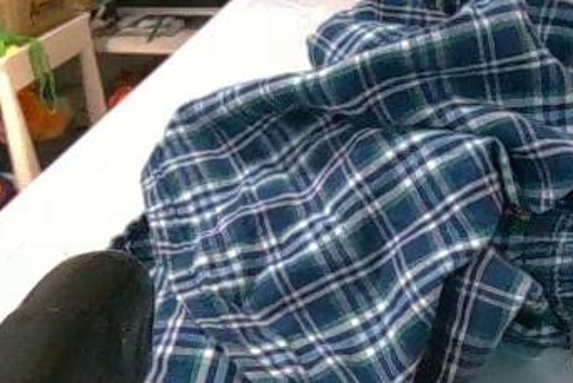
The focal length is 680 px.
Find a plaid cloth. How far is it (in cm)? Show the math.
Location: (380, 214)
Edge pixels: (312, 70), (470, 375)
Span in the image = √((470 − 312)² + (375 − 70)²) = 343 px
Real span ≈ 11.2 cm
Distance from the camera = focal length × real span ÷ span in the image = 680 × 11.2 ÷ 343 = 22.2 cm
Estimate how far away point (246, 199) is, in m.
0.251
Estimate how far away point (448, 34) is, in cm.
21.7
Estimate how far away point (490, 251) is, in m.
0.212
